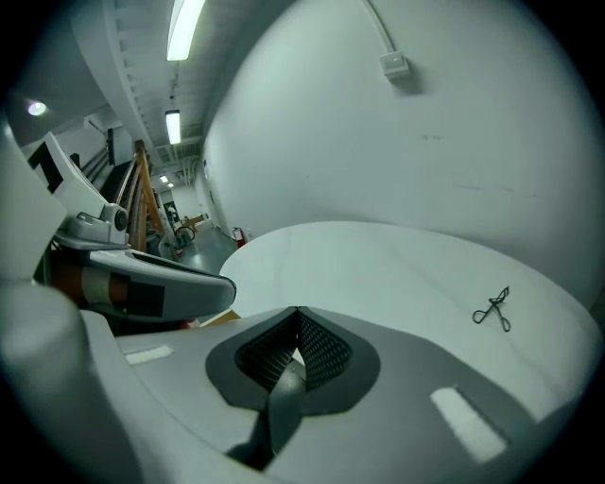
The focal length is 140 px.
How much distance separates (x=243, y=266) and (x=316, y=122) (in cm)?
69.7

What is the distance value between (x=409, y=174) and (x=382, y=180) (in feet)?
0.336

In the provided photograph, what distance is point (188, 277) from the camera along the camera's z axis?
0.261 ft

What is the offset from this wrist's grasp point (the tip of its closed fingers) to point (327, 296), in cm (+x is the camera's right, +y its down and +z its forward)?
(5.7, 5.5, 14.6)

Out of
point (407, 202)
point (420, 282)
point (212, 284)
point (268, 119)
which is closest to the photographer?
point (212, 284)

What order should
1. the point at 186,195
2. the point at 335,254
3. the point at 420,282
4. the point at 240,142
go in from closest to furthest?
1. the point at 420,282
2. the point at 335,254
3. the point at 240,142
4. the point at 186,195

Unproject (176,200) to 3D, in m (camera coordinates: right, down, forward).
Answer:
(-3.668, -1.115, 3.365)

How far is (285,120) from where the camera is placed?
2.274 feet

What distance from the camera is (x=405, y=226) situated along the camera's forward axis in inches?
18.28

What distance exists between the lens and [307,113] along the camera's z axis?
1.885 feet

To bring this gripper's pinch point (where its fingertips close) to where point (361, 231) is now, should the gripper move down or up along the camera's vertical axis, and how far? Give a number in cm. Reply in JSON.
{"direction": "up", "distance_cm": 8.0}

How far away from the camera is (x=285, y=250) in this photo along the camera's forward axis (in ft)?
1.499

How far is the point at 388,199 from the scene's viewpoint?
0.482 meters

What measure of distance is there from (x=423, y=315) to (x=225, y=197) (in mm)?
2534

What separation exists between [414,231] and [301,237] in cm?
40.9

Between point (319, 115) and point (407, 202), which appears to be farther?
point (319, 115)

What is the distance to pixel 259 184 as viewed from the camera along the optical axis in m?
1.164

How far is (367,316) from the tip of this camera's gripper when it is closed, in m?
0.161

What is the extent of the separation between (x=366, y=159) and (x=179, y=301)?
634 millimetres

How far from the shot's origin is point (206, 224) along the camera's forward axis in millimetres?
3981

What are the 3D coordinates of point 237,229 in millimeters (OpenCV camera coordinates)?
(-906, -135, 1961)

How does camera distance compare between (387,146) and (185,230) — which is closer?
(387,146)

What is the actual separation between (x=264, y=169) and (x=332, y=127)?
2.166 feet

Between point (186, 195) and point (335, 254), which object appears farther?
point (186, 195)

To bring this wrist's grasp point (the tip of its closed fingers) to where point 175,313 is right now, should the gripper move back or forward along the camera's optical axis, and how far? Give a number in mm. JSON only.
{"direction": "back", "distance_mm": 36}

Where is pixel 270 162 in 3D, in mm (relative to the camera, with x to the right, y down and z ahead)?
(-212, -546, 938)

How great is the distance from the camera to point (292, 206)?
935 millimetres
